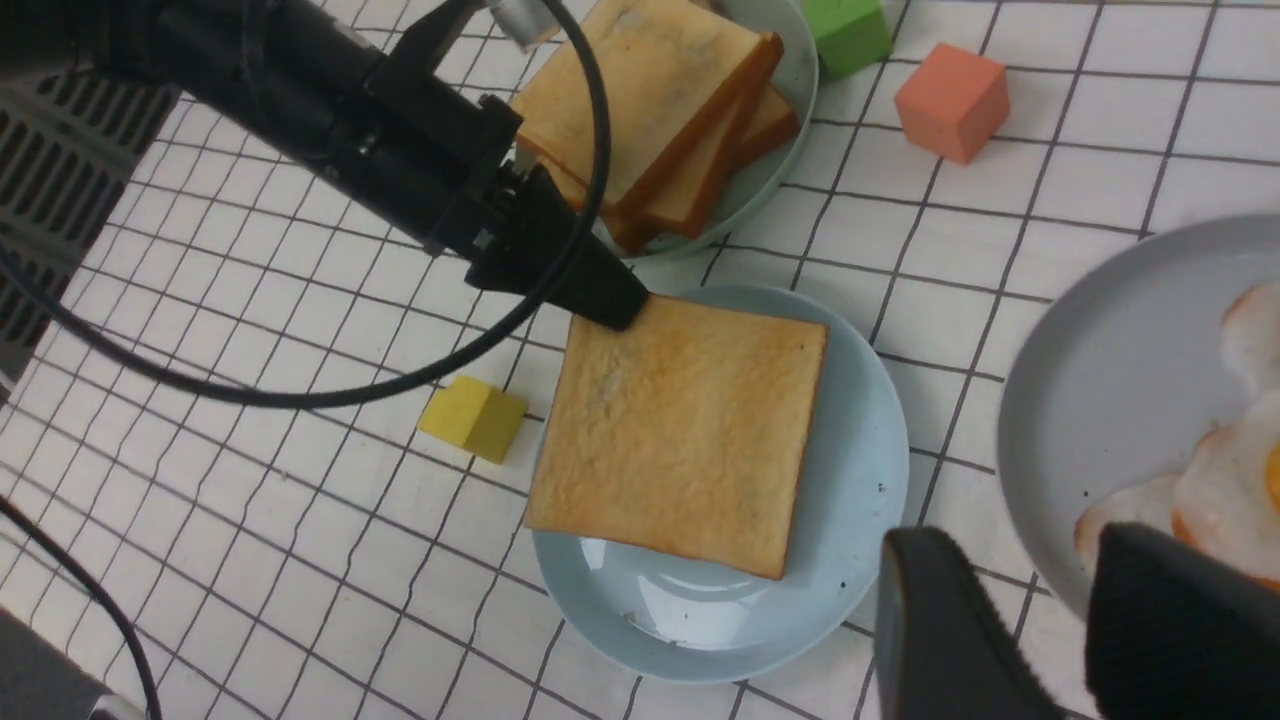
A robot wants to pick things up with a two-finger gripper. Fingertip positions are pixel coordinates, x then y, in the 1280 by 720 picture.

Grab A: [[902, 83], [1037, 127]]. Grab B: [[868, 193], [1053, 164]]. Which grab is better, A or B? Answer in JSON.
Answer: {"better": "A", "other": "slips"}

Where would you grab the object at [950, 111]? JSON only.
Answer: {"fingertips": [[917, 187], [1010, 55]]}

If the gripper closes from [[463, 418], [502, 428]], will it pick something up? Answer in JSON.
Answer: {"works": false, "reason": "too_narrow"}

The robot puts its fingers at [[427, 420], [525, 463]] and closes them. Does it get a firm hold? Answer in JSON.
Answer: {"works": true}

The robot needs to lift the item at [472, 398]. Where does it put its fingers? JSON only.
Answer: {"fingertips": [[444, 472], [502, 367]]}

